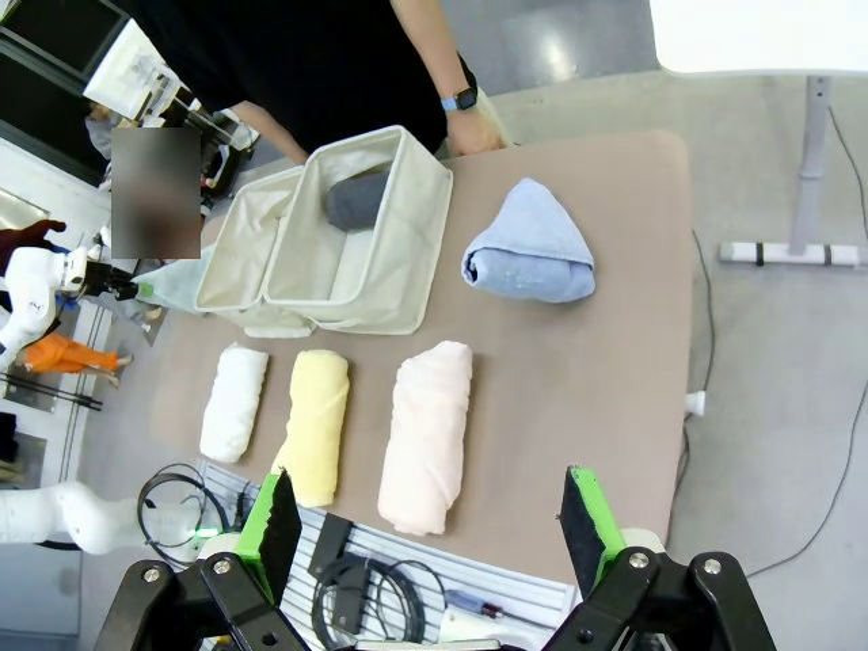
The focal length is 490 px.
What is the maximum extent of the white towel at pixel (x=423, y=467)? Use centimeters. No need to be exact. Write numbers in words.
Answer:
Twenty-three centimetres
Give me the width of the white towel at pixel (x=423, y=467), please. Use centimeters. No need to be exact. Write numbers in words.
Answer:
Nine centimetres
How far is the white towel at pixel (x=423, y=467) located from the yellow towel at pixel (x=308, y=455)? Use centimeters. No need to be exact. Write numbers in words.
Answer:
Twenty centimetres
Is the yellow towel at pixel (x=308, y=455) or is the light blue cone-folded terry towel at pixel (x=532, y=254) the farther one from the camera?
Answer:
The yellow towel
